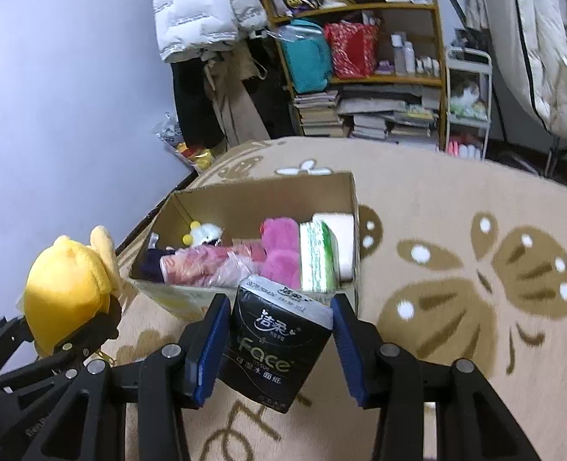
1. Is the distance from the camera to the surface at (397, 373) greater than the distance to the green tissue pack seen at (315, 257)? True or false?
False
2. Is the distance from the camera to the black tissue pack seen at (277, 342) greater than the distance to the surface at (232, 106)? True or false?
False
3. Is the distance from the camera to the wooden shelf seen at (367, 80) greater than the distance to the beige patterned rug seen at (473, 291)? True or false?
True
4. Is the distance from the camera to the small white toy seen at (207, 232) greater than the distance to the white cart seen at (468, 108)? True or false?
False
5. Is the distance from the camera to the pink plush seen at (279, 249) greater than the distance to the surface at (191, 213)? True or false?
False
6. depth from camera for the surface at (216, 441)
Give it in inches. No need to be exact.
8 inches
